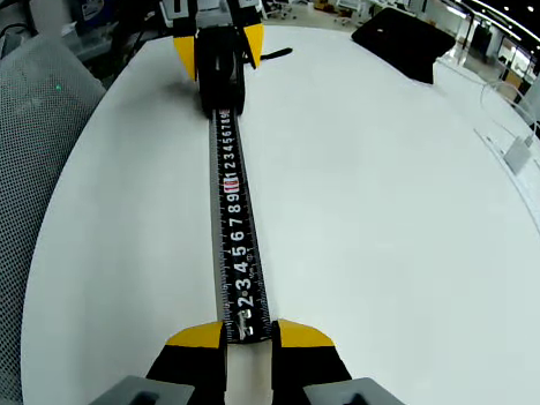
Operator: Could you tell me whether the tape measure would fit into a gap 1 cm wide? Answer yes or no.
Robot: No.
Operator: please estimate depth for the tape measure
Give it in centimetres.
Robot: 11.5 cm.
